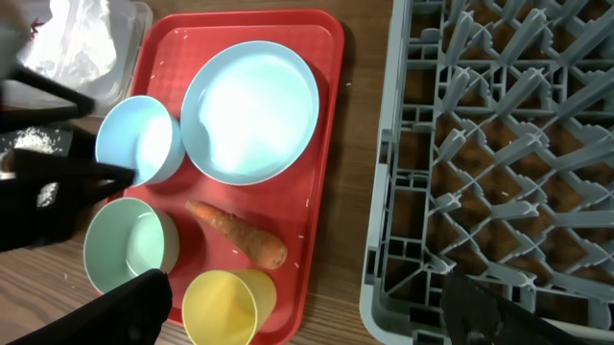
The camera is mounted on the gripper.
(1) how much do we shift the wrist sideways to center the fingers on the white-blue bowl at (139, 145)
(A) left by 0.24 metres (B) right by 0.24 metres
Solution: A
(2) camera to the white-blue bowl at (139, 145) distance pls
(A) 0.44 metres (B) 0.92 metres
Solution: A
(3) How far forward until the jaws are level with the carrot at (263, 247)?
(A) 0.19 metres (B) 0.11 metres (C) 0.32 metres
Solution: A
(4) Where does the carrot at (263, 247) sit laterally compared with the fingertips?
(A) right by 0.04 metres (B) left by 0.04 metres
Solution: B
